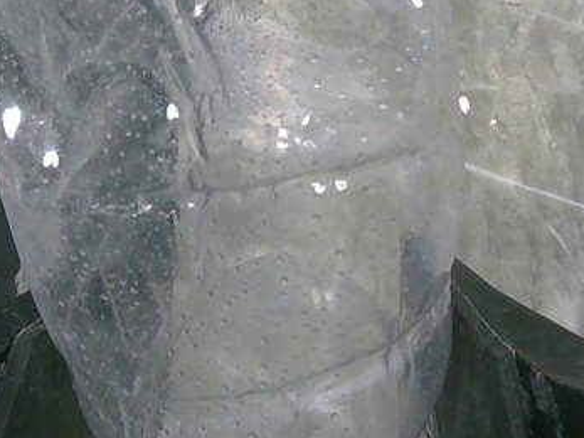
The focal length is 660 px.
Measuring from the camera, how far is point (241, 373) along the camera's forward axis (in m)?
0.071

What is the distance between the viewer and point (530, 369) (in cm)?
7.5

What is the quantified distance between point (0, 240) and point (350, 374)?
11.42 inches

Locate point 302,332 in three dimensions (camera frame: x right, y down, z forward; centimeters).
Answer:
(0.1, 1.2, 7.1)

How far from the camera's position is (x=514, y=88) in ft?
0.967

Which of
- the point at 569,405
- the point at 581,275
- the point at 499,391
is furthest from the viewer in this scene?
the point at 581,275

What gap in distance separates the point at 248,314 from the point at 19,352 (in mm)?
38

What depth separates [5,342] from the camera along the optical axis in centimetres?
8.9

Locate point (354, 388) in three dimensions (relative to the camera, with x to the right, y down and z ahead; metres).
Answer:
(0.007, 0.019, 0.076)

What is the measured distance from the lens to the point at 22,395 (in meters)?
0.089

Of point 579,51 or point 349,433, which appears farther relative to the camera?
point 579,51

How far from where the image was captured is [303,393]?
0.073 metres

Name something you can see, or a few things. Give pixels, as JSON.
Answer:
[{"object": "clear bottle", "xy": [231, 189]}]

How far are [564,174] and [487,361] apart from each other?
8.81 inches

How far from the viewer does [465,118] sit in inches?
11.70

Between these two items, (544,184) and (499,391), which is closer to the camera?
(499,391)

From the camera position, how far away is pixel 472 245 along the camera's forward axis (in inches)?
11.48

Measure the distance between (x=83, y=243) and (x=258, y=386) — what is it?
0.93 inches
